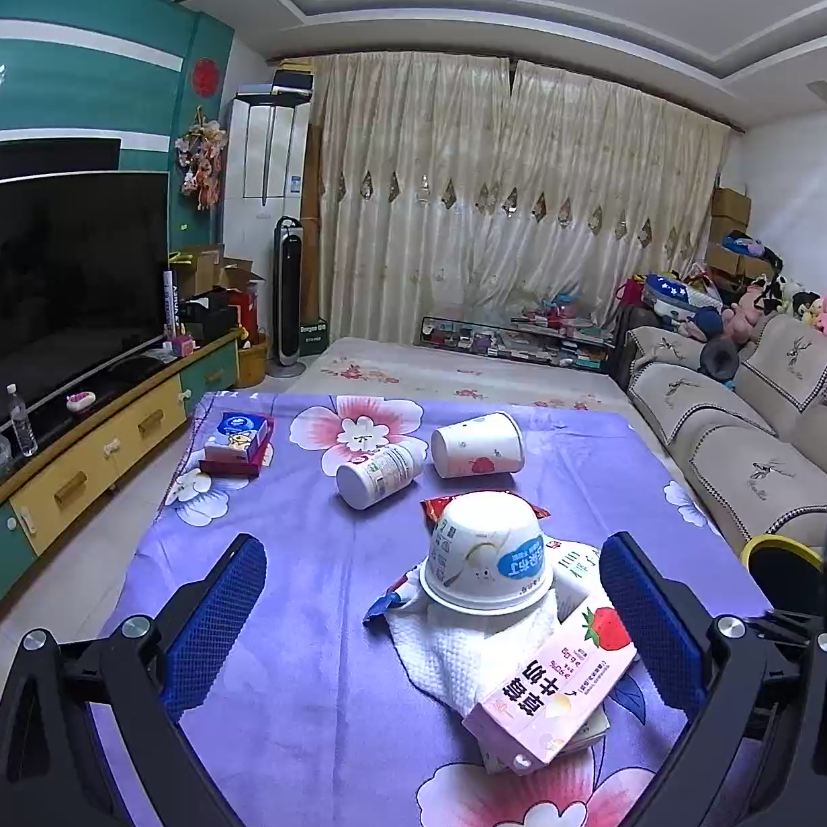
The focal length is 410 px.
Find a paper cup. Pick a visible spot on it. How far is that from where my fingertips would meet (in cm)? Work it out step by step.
Where the fingertips would meet: at (426, 534), depth: about 13.1 cm
Paper cup: at (482, 446), depth: about 43.0 cm
Forward = object depth - fingertip depth = 43.0 - 13.1 = 29.9 cm
Right of the fingertips: about 5.7 cm
Down from the fingertips: about -1.4 cm
Total distance = sqrt(forward^2 + right^2 + down^2) = sqrt(29.9^2 + 5.7^2 + (-1.4)^2) = 30.5 cm
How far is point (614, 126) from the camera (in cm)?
208.9
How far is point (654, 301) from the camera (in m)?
2.156
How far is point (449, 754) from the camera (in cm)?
19.3
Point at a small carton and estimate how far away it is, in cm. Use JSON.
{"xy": [537, 710], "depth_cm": 16.5}
